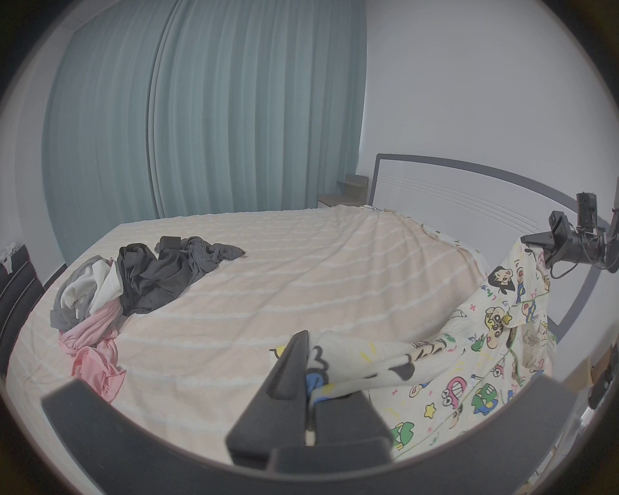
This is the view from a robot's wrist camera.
- Estimate the distance that separates the point at column 308, row 296 and the point at column 219, row 280.
a: 11.2 cm
b: 26.5 cm
c: 17.2 cm
- b
- Estimate the distance that separates the point at column 242, row 295 and the point at column 345, row 219.
a: 37.6 cm
b: 65.2 cm
- b
- Estimate the distance that separates the point at column 235, row 190 and the point at column 195, row 286.
a: 47.5 cm
b: 69.3 cm
c: 101.1 cm
d: 32.6 cm
- c
